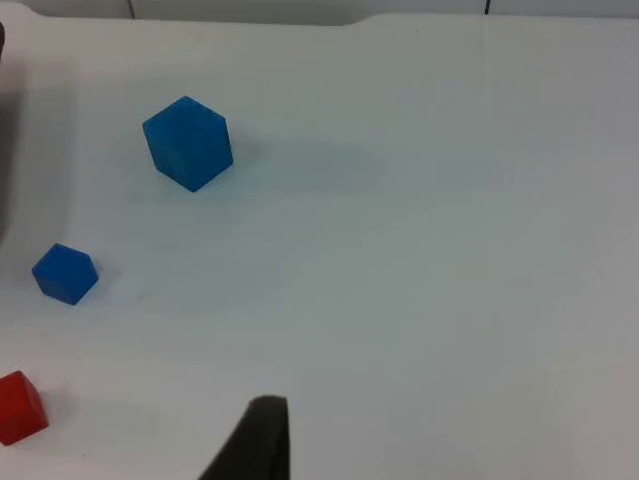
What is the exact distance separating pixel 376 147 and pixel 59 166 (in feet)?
0.919

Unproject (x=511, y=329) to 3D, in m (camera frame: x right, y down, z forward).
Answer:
(0.133, 0.062, 0.459)

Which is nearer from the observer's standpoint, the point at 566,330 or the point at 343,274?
the point at 566,330

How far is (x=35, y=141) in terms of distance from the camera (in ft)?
1.999

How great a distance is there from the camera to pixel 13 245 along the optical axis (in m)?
0.525

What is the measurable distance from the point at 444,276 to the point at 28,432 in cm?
30.1

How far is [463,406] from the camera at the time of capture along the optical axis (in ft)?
1.380

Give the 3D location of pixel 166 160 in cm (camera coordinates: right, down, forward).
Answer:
(-12.8, -6.7, 55.5)

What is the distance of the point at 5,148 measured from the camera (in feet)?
1.980

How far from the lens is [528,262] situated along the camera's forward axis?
1.635 ft

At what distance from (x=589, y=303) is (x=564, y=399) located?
0.083m

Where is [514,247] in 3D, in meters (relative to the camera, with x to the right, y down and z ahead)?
(0.150, 0.006, 0.509)

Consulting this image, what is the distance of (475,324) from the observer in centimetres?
46.3

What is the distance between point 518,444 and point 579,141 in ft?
0.984

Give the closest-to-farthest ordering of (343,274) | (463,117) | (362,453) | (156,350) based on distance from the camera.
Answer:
(362,453), (156,350), (343,274), (463,117)

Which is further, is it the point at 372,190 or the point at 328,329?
the point at 372,190

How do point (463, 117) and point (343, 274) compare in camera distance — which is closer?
point (343, 274)

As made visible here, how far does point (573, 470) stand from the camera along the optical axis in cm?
39.1

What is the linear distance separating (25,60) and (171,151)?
26.7 cm

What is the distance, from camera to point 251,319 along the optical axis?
1.544ft

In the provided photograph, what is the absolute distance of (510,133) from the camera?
1.963 feet

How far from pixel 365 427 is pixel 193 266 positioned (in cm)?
18.4

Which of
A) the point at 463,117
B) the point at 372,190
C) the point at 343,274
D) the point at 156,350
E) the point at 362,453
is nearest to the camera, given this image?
the point at 362,453
